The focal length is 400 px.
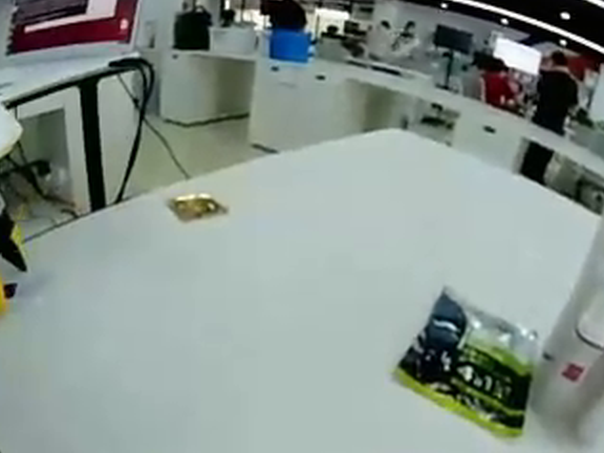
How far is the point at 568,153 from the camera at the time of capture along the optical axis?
211.3cm

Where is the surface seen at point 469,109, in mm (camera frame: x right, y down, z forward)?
(1084, -795, 2414)

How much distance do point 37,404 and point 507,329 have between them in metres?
0.431

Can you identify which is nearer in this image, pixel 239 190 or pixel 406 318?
pixel 406 318

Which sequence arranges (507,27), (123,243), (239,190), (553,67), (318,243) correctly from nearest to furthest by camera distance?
(123,243), (318,243), (239,190), (553,67), (507,27)

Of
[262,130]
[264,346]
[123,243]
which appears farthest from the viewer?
[262,130]

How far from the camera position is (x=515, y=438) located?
25.3 centimetres

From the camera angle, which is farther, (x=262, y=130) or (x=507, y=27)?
(x=507, y=27)

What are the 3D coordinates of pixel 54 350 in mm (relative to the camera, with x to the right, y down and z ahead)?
(-193, 90, 262)

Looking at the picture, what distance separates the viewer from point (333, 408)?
26.4 centimetres

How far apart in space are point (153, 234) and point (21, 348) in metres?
0.209

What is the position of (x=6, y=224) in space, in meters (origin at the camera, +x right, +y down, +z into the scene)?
(-0.274, -0.015, 0.307)

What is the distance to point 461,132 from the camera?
2.261 m

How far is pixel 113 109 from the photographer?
184.7 centimetres

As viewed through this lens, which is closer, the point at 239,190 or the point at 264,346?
the point at 264,346

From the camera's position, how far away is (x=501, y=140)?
214.5cm

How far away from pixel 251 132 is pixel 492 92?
2709 millimetres

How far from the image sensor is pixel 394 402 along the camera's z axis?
276mm

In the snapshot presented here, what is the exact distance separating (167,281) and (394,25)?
6299 millimetres

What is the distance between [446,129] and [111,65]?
5.233m

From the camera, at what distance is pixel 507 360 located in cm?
32.8

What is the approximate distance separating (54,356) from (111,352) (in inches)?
1.89

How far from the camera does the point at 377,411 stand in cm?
26.6
